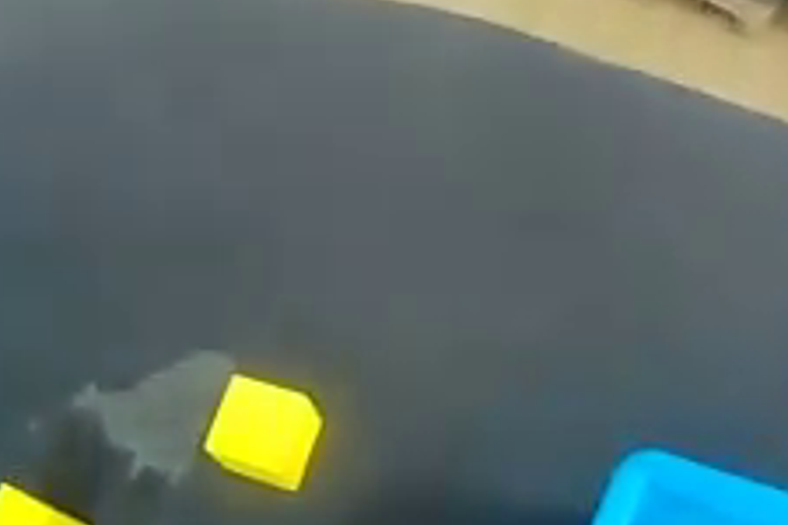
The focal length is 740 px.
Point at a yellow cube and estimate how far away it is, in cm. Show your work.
Pixel: (264, 428)
Edge pixels: (214, 414), (310, 447)
Apparent size = √((310 - 214)² + (447 - 414)²) = 102 px
Real size ≈ 3.7 cm
Distance = focal length × real size / apparent size = 740 × 3.7 / 102 = 26.8 cm
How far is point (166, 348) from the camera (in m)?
0.301
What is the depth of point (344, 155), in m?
0.340
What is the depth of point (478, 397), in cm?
28.5
